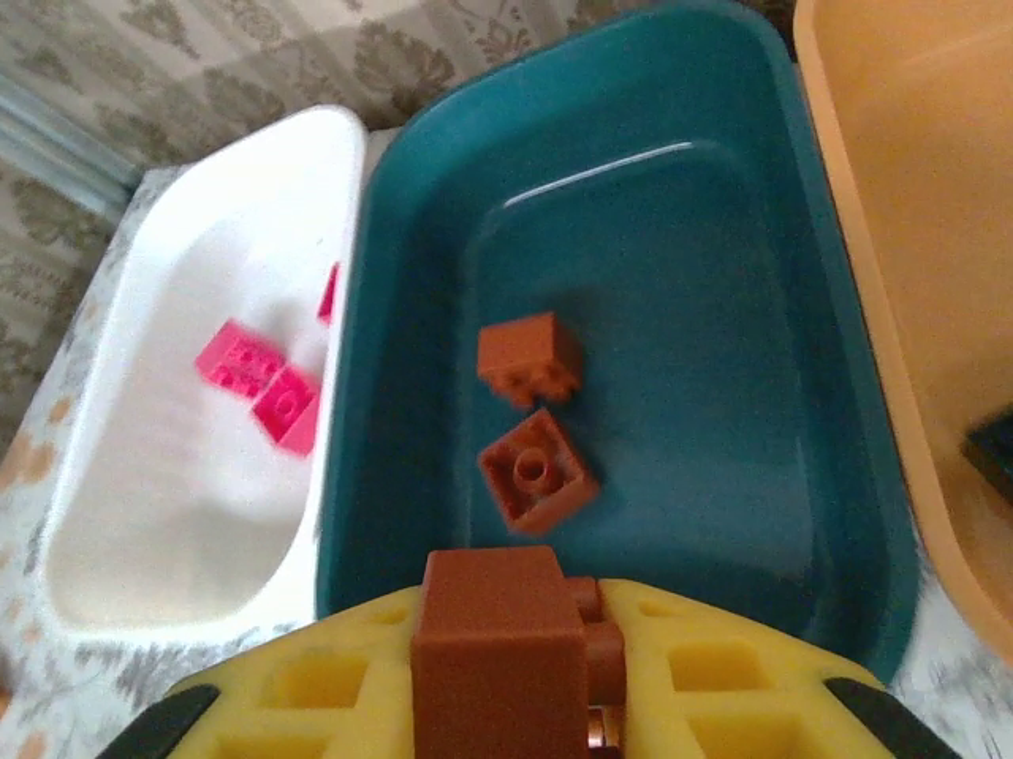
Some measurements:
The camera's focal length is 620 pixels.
### Would you mind estimating how wide the orange lego seen at (529, 356) is?
Around 4.2 centimetres

### For the log: distance between the orange tray seen at (906, 78) and the white tray seen at (181, 528)?
Around 38.0 centimetres

